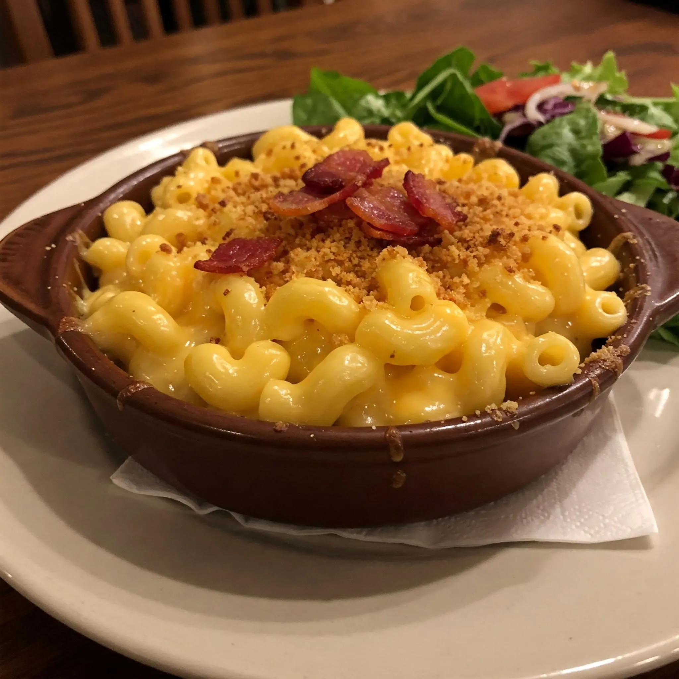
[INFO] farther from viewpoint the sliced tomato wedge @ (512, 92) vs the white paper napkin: the sliced tomato wedge
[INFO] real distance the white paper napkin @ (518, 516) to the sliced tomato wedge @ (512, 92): 20.7 cm
